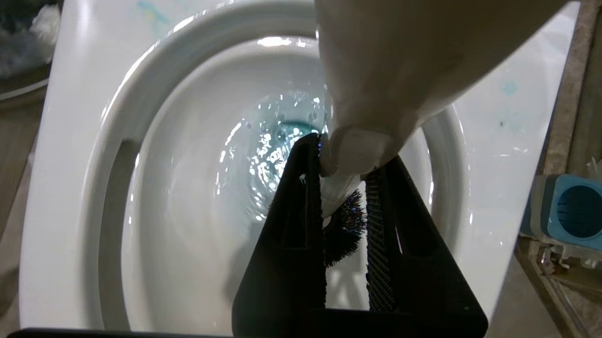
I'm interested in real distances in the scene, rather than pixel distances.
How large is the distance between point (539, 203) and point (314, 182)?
576mm

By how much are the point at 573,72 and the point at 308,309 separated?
81.3cm

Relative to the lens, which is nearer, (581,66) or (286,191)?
(286,191)

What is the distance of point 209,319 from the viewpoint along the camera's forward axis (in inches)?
14.26

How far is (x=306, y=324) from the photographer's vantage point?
67mm

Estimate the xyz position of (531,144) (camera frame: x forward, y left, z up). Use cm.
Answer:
(27.4, -18.4, 2.0)

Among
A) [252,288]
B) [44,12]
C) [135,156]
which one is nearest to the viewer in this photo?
[252,288]

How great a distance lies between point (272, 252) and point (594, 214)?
636mm

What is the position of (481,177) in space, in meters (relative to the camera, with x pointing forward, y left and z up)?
(0.273, -0.142, -0.006)

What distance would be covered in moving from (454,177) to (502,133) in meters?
0.050

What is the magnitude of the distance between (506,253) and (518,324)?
1.743 feet

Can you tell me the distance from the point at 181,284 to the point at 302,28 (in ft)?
0.912

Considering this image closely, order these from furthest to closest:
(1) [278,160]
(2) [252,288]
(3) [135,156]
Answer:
(1) [278,160]
(3) [135,156]
(2) [252,288]

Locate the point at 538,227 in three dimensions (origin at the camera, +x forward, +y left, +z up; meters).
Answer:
(0.535, -0.370, -0.091)

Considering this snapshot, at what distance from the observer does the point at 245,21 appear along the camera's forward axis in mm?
293

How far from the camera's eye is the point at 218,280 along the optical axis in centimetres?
38.7

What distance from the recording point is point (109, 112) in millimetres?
264

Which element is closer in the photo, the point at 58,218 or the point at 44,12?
the point at 58,218

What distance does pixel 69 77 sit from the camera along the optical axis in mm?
263

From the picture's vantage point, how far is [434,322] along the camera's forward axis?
0.228ft

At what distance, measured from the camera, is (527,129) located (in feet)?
0.899

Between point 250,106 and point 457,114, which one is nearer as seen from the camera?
point 457,114

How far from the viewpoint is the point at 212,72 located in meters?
0.336
